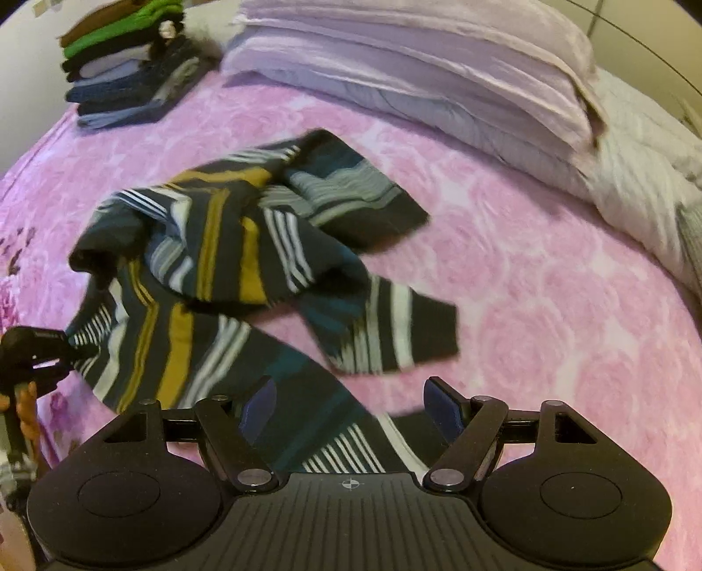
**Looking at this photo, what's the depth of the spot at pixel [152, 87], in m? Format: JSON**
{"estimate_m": 0.485}

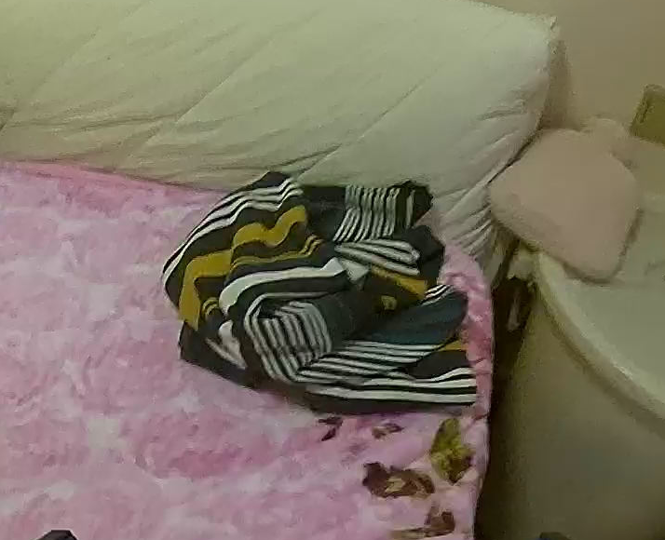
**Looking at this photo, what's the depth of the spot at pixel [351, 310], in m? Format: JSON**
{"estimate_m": 0.441}

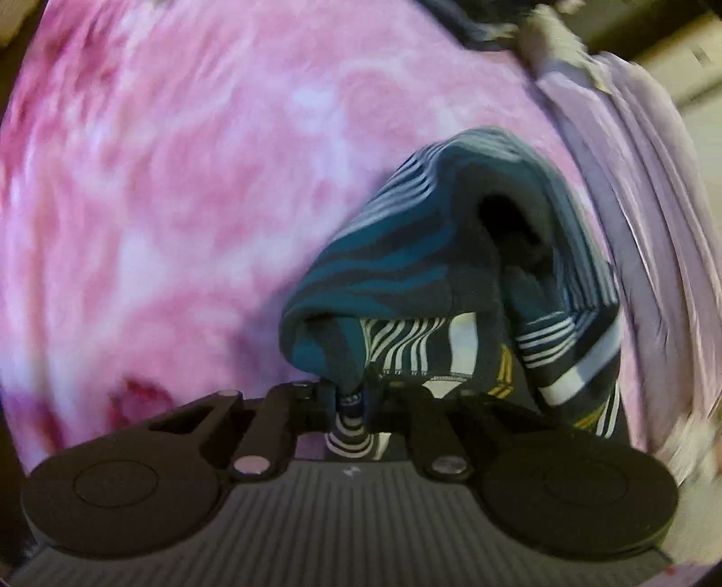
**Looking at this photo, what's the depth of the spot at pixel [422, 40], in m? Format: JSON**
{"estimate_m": 0.320}

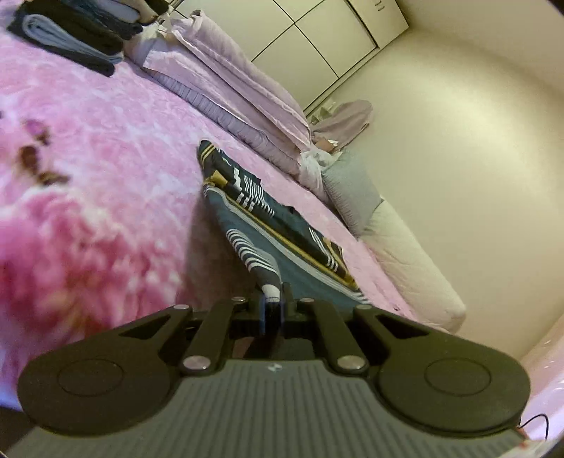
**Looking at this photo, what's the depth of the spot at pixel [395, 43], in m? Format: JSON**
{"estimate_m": 2.063}

